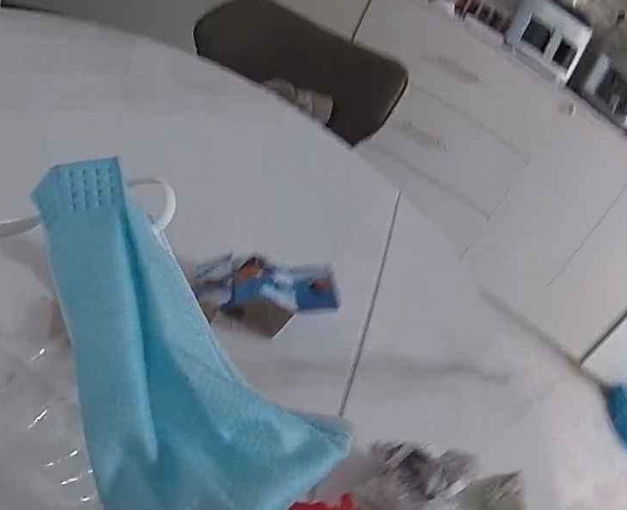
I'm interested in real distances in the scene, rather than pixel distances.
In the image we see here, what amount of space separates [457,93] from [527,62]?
11.95 inches

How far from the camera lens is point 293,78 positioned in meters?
1.031

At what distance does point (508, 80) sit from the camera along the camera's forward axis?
183.6 cm

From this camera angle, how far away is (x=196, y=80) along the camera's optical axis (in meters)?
0.715

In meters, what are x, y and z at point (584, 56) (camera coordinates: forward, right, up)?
(1.772, 1.072, 0.790)

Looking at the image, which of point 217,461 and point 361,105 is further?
point 361,105

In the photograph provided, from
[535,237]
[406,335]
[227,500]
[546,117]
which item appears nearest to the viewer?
[227,500]

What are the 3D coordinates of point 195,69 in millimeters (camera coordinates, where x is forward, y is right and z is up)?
(755, -160, 282)

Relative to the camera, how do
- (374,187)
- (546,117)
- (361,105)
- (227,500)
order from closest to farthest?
(227,500), (374,187), (361,105), (546,117)

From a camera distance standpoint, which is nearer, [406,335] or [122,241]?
[122,241]

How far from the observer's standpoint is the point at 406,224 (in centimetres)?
63.5

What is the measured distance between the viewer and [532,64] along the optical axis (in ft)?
5.859

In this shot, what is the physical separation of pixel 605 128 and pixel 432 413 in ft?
6.122

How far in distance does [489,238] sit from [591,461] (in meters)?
0.992

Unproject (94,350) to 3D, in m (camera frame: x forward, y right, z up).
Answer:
(0.086, -0.038, -0.016)

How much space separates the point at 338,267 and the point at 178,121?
0.845 feet

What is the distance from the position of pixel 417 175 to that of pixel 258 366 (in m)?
1.860

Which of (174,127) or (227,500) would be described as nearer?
(227,500)

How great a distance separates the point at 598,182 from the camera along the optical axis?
6.252ft

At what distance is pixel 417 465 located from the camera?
0.935 feet

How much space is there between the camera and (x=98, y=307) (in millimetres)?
89

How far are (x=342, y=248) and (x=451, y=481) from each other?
0.881 ft

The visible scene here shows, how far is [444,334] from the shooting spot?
0.492m
